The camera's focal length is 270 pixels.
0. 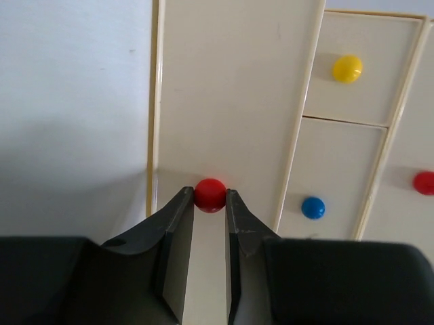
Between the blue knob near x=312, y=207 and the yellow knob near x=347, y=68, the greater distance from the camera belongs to the blue knob.
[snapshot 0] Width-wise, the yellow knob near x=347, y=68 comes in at 0.021 meters.
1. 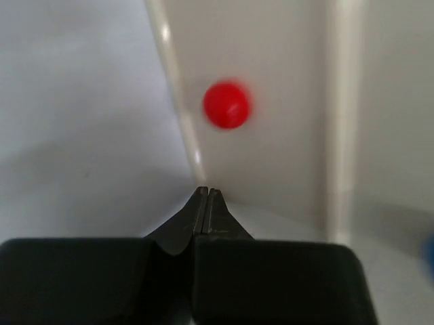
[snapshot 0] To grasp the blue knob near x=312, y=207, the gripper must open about 0.019 meters.
